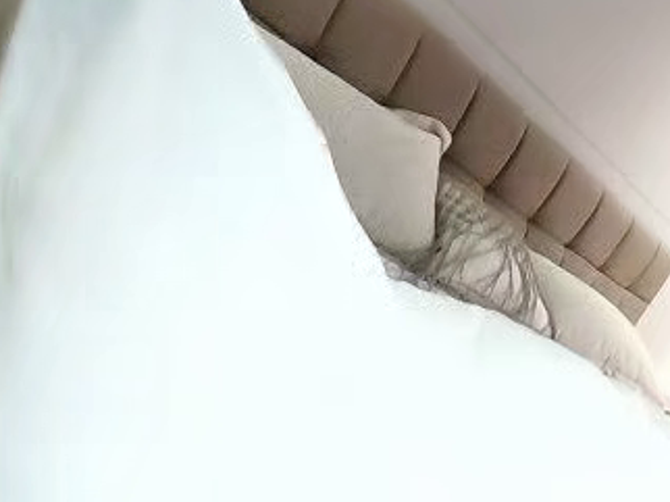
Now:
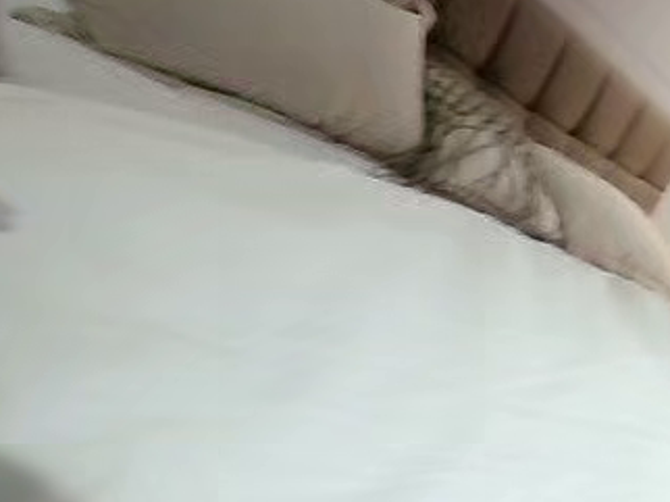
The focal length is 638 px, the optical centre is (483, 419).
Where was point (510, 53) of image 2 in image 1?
[516, 173]
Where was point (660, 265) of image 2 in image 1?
[642, 369]
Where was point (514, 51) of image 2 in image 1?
[520, 172]
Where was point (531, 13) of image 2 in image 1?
[537, 142]
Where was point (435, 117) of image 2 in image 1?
[445, 223]
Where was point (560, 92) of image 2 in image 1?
[559, 210]
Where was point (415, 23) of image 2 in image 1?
[433, 143]
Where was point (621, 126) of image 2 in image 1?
[612, 242]
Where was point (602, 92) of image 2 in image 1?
[596, 212]
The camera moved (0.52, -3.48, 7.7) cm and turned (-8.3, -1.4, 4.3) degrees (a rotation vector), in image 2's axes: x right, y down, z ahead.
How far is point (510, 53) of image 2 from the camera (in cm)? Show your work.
In image 1: (516, 173)
Lens distortion: small
With the camera's turn undone = (516, 173) rotated by (8.3, 1.4, -4.3) degrees = (511, 57)
Shift in y = 57 - 53 = 4 px, too small to triangulate
Estimated depth ≈ 154.2 cm
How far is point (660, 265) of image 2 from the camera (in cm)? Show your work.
In image 1: (642, 369)
Lens distortion: small
With the camera's turn undone = (642, 369) rotated by (8.3, 1.4, -4.3) degrees = (655, 261)
Shift in x = 655 - 660 = -5 px, too small to triangulate
Estimated depth ≈ 175.6 cm
